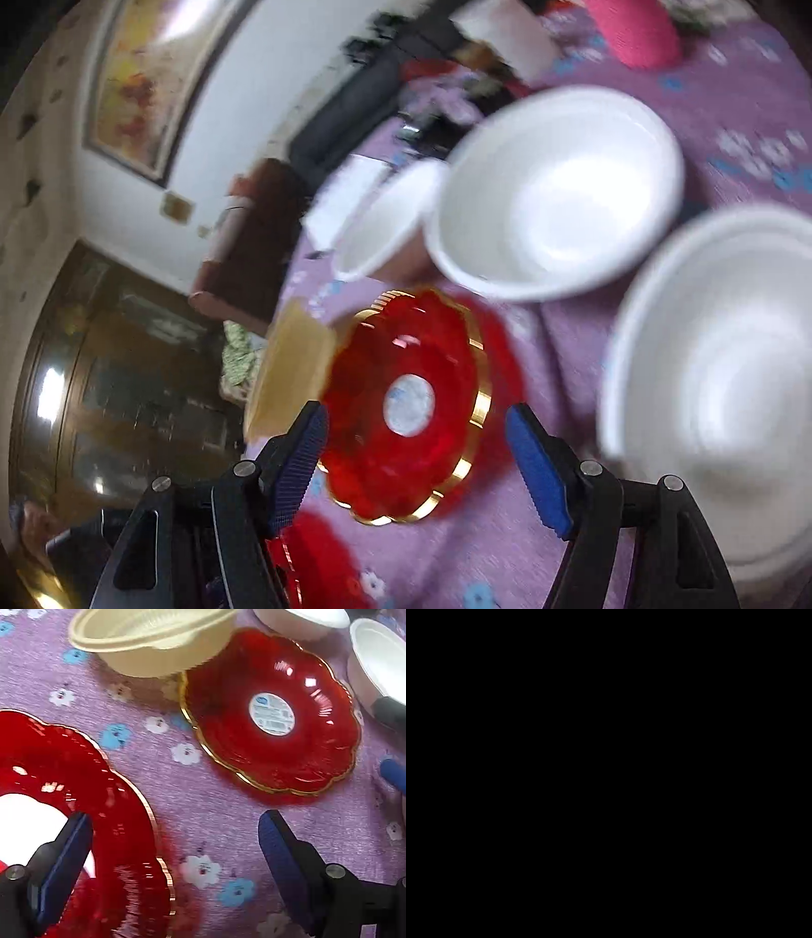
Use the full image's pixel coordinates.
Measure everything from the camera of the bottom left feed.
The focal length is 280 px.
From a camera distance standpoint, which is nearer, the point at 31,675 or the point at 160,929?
the point at 160,929

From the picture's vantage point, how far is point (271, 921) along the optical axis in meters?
0.175

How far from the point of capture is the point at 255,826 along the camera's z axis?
19.9cm

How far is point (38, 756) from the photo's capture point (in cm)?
15.1

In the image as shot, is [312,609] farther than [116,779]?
Yes

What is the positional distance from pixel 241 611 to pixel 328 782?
0.215 m

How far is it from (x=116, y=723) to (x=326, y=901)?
18.1 centimetres

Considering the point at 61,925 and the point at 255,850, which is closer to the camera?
the point at 61,925

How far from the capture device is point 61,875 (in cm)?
7.9

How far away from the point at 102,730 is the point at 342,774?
18.6 centimetres

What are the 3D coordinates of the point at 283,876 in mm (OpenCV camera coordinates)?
(29, 37, 94)

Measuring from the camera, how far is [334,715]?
23.0 cm

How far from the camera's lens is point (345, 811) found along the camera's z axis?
0.219 m

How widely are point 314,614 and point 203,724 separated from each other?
234 millimetres

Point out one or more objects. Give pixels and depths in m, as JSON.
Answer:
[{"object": "small gold-rimmed red plastic plate", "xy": [275, 713], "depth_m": 0.239}]

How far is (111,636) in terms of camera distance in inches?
7.98

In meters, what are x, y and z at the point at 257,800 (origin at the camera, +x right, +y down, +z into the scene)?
(0.040, 0.020, 0.206)

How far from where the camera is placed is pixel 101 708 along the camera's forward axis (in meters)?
0.205
